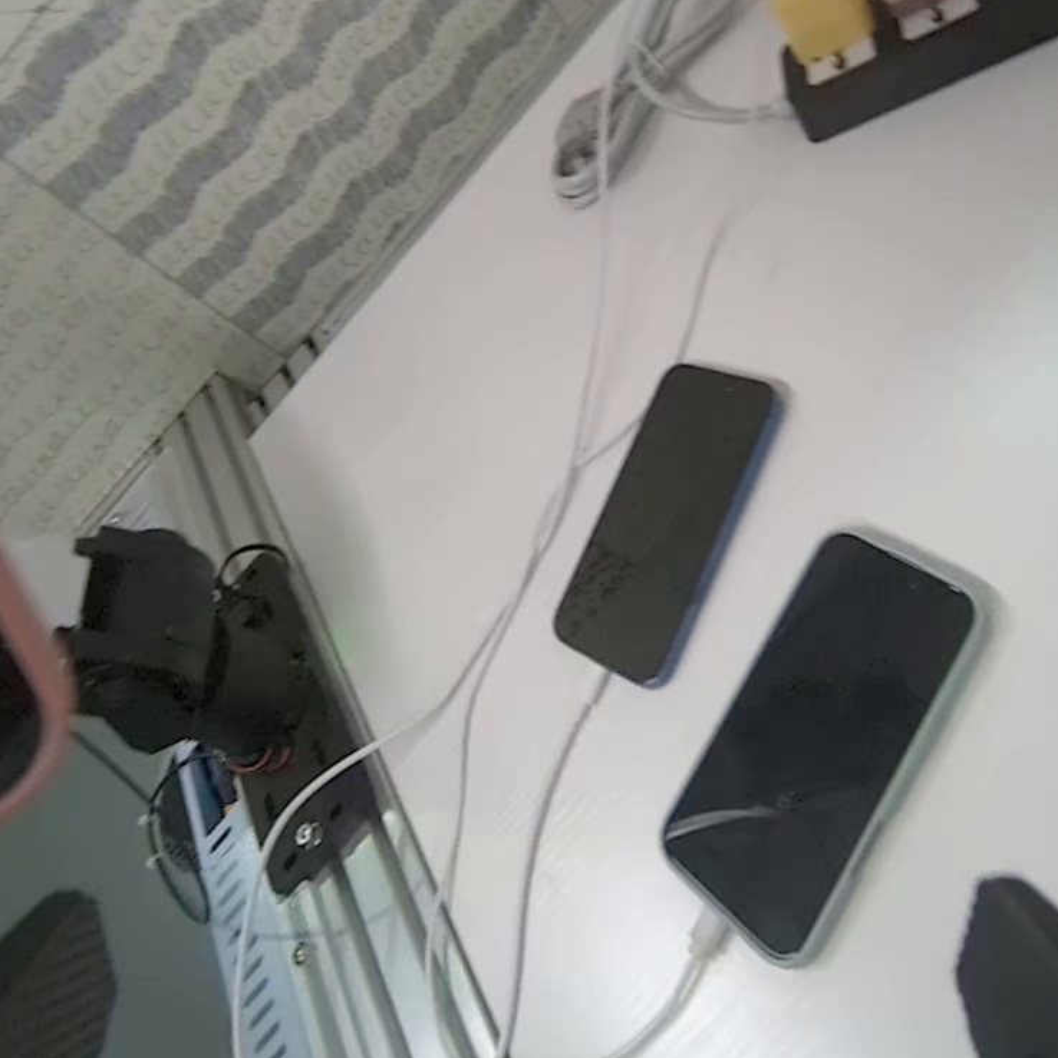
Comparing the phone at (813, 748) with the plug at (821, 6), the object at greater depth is the plug.
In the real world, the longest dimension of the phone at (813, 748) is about 5.8 in.
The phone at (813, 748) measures 2.8 in across.
